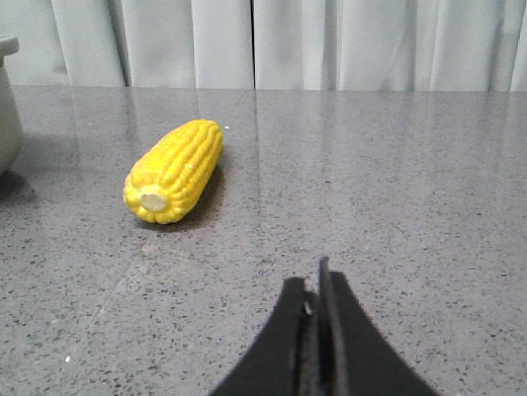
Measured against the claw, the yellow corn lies left.
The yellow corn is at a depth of 33.8 cm.
